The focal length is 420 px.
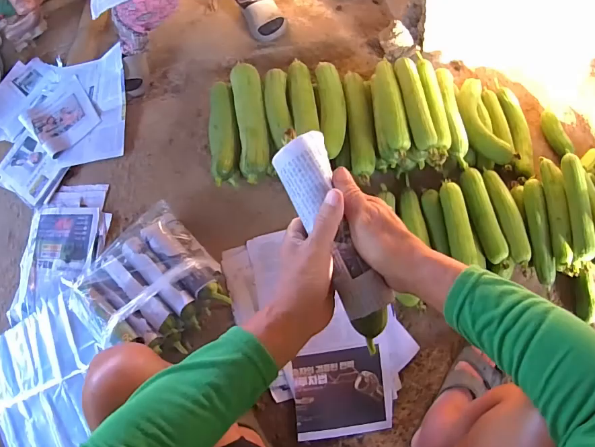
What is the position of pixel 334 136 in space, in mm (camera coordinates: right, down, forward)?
(81, -180, 856)

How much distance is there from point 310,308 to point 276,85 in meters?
0.643

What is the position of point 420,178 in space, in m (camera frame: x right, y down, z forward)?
(0.264, -0.097, 0.856)

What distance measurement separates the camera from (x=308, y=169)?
0.437m

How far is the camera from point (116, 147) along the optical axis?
1.003 m

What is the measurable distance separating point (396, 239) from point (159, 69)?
98.7cm

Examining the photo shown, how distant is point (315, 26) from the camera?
110.9cm

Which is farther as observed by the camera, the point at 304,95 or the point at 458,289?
the point at 304,95

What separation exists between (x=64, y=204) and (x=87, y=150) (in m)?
0.162

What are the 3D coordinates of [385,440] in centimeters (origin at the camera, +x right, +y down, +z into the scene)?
(19.4, 42.2, 73.3)

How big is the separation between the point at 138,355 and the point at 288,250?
20.0cm

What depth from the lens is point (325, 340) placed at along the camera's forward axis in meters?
0.824

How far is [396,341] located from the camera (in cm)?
78.3

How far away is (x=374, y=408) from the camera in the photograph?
0.755 meters

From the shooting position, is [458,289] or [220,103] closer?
[458,289]

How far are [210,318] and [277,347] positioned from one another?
46.3 centimetres

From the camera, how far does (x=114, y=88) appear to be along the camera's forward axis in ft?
3.483

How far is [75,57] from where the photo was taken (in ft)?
3.739

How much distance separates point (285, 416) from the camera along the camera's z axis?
0.765 m

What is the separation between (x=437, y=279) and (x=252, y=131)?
60.0 centimetres
